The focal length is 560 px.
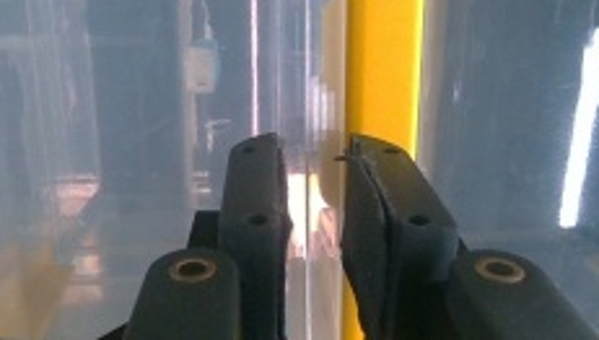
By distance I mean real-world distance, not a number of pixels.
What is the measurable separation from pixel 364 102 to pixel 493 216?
104 millimetres

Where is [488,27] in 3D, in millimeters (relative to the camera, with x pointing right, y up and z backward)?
(56, 43, -172)

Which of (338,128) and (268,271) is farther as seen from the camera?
(338,128)

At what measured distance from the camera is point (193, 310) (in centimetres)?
6.3

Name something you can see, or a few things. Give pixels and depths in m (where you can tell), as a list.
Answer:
- drawer (307, 14)
- yellow divider (385, 14): 0.095 m

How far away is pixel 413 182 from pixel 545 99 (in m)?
0.11

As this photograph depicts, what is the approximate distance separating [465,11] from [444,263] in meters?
0.11

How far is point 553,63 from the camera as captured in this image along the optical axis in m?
0.18

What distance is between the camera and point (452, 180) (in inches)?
7.16

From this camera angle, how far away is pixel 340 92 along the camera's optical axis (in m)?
0.10

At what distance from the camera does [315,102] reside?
10.0 centimetres

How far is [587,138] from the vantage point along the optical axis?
0.597 ft

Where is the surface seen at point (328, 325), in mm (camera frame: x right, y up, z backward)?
(5, -29, -106)

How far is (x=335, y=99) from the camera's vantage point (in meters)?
0.10

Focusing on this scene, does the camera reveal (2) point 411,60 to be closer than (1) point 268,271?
No

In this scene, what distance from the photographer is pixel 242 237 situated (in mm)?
76
